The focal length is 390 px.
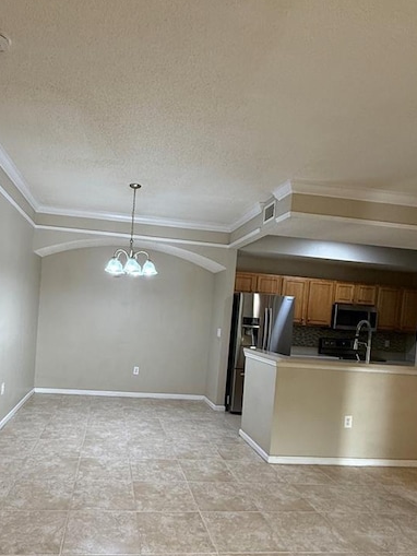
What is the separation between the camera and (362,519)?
2.59 m

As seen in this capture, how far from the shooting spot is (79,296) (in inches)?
219

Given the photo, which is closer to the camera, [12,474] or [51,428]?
[12,474]

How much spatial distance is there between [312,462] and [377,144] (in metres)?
2.69

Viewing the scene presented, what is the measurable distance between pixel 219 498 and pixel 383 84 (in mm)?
2702

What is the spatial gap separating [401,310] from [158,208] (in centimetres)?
468

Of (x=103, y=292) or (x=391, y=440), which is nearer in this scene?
(x=391, y=440)

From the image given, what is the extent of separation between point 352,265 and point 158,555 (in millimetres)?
5877

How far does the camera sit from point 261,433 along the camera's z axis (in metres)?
3.69

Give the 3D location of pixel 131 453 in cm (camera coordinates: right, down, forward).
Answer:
(-72, 164, 332)

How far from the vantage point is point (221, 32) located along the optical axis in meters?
1.84

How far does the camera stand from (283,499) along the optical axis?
2751 millimetres

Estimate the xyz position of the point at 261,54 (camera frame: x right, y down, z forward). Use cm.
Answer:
(22, -101, 199)

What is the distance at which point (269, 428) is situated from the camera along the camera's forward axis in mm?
3542

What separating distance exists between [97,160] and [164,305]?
2.88 meters

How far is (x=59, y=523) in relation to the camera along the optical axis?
206cm

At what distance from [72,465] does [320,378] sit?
2349mm

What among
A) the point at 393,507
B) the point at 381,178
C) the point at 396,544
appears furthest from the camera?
the point at 381,178

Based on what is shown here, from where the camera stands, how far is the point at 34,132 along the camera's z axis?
2841 mm

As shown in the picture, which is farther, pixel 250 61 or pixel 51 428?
pixel 51 428

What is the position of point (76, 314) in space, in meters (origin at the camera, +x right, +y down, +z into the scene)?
(-1.99, 0.56, 5.52)

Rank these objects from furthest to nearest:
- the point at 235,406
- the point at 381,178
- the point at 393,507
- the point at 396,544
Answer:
the point at 235,406 > the point at 381,178 > the point at 393,507 > the point at 396,544

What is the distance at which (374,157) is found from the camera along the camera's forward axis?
10.3ft
